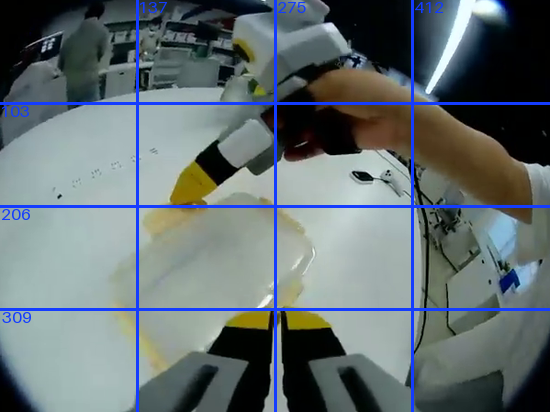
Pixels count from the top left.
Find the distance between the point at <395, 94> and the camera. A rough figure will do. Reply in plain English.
The camera is 9cm from the point at <395, 94>.
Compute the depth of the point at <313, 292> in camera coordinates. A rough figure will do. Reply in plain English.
23cm from the camera.
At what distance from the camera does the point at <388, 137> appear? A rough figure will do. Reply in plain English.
Maybe 11cm.
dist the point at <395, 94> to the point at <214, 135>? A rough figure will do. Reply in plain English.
I get 42cm.
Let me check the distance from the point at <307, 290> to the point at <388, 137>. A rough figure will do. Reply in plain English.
Close to 20cm.
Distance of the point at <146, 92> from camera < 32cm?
no
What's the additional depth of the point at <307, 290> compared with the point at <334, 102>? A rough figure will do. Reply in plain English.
The point at <307, 290> is 12cm farther back.
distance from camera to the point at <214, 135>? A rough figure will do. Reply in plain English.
44cm.
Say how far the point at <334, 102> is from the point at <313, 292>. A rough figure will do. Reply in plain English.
My estimate is 21cm.
